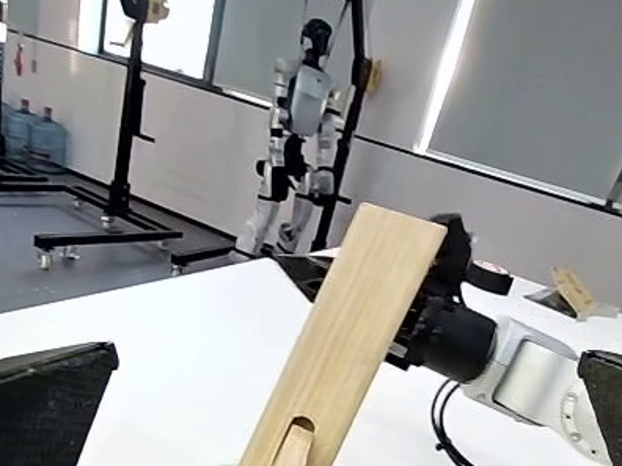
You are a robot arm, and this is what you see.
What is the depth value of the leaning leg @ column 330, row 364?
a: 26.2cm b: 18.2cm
b
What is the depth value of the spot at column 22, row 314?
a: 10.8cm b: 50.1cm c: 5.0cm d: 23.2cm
b
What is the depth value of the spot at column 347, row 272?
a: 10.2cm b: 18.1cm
b
